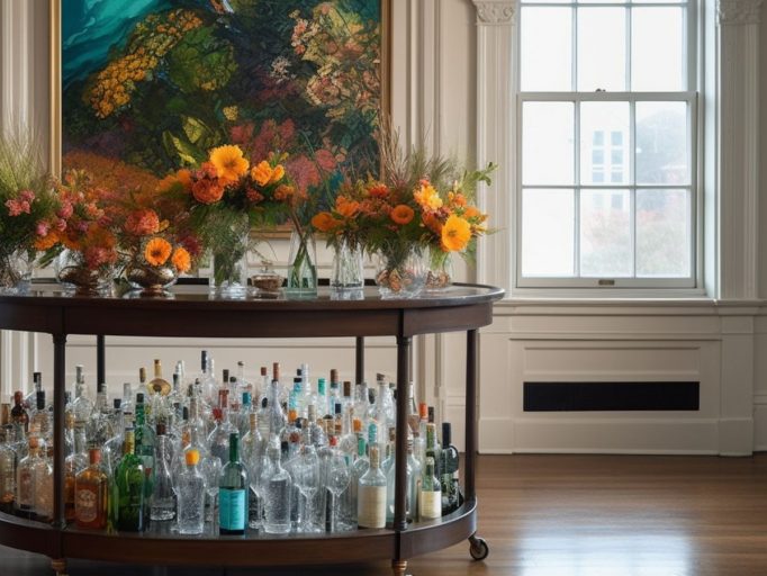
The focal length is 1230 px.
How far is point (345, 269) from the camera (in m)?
3.904
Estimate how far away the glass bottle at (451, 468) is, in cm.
402.7
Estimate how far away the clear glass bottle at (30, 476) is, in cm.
392.8
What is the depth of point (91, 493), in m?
3.676
